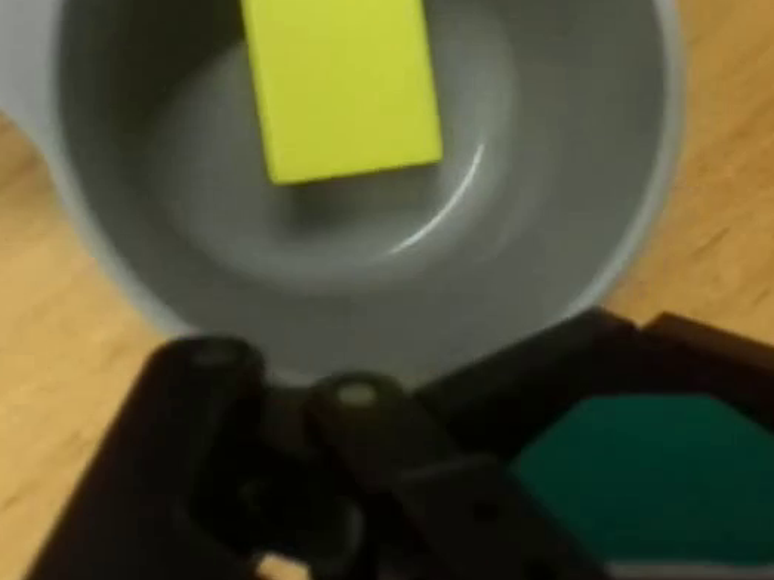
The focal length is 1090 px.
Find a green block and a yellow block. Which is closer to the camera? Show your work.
Green block: at (687, 483), depth ~ 10.6 cm
Yellow block: at (339, 64), depth ~ 16.4 cm
Comparison: 10.6 < 16.4
Closer: green block
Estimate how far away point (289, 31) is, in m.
0.16
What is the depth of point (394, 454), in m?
0.11
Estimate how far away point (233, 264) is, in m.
0.19
